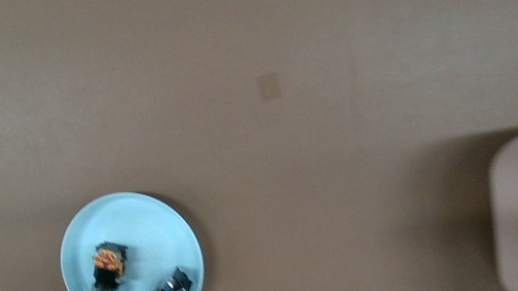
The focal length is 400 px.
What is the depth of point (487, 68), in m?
0.43
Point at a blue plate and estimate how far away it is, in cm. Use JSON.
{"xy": [132, 220], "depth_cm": 50.5}
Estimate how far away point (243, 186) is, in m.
0.48
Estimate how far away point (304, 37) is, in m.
0.45
